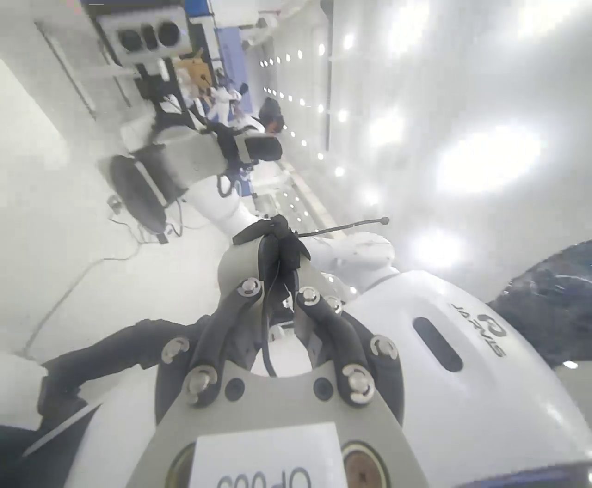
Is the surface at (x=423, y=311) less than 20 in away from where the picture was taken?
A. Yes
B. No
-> A. Yes
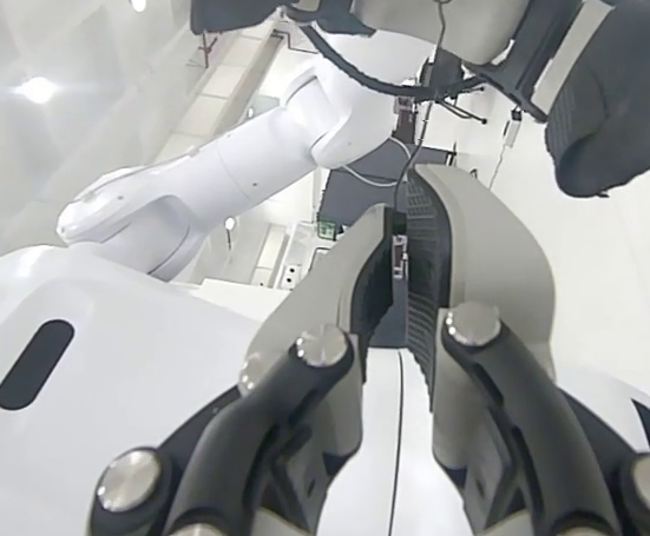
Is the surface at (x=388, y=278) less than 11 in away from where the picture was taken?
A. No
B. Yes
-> B. Yes
